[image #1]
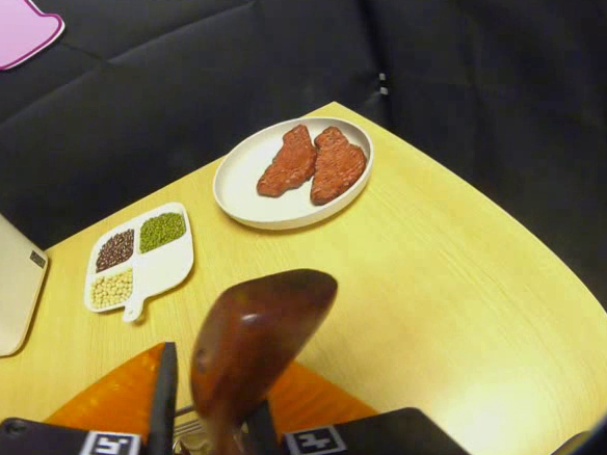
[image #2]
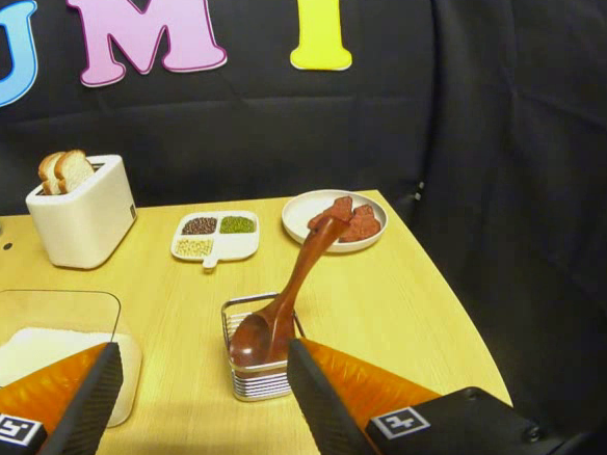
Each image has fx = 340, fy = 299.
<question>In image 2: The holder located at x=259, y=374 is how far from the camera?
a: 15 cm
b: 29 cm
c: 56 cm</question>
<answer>b</answer>
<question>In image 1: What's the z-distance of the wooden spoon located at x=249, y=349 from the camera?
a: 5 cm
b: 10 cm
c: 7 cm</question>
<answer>c</answer>
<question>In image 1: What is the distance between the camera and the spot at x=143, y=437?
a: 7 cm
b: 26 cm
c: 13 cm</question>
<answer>a</answer>
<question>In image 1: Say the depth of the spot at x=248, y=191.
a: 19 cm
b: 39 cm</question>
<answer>b</answer>
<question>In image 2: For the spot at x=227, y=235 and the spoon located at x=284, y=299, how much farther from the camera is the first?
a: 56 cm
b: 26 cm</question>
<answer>b</answer>
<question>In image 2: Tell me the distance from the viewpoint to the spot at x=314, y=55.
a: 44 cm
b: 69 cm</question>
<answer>b</answer>
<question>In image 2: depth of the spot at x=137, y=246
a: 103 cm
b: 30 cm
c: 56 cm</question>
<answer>c</answer>
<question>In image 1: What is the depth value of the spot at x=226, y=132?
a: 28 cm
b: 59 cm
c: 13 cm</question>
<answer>b</answer>
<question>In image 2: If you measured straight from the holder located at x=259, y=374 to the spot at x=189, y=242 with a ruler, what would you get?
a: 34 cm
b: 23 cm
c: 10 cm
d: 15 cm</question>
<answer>a</answer>
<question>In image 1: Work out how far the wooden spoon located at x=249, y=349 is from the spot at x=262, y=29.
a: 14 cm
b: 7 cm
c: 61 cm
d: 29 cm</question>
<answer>c</answer>
